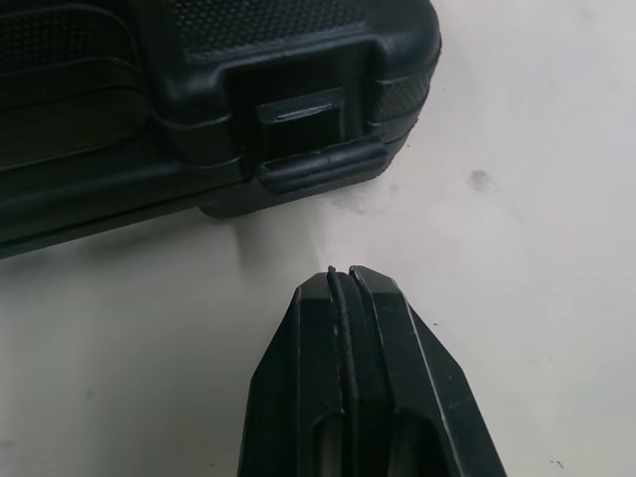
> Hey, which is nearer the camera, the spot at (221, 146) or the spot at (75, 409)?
The spot at (221, 146)
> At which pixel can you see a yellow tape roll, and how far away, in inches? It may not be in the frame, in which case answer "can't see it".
can't see it
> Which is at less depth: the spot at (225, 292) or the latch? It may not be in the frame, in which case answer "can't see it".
The latch
